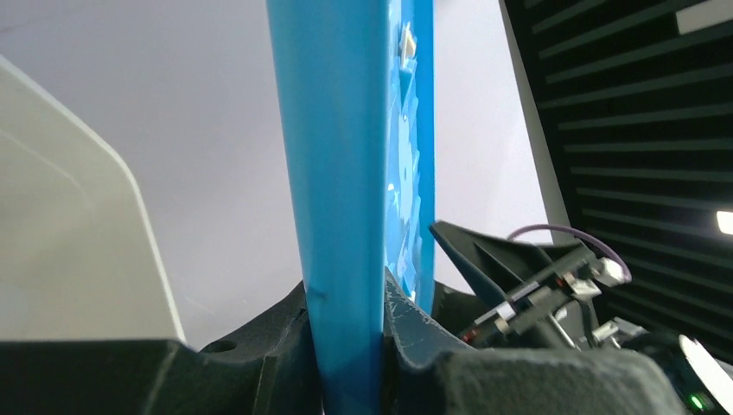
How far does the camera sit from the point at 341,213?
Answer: I'd estimate 7.0cm.
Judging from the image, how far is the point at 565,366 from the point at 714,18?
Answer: Around 203.5cm.
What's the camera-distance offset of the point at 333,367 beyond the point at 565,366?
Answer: 5.7cm behind.
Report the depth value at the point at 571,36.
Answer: Looks like 198.3cm.
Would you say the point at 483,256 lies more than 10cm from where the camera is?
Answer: Yes.
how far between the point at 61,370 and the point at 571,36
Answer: Approximately 243.6cm.
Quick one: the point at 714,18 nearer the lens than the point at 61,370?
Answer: No.
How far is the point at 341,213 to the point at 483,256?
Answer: 24.3cm or so.
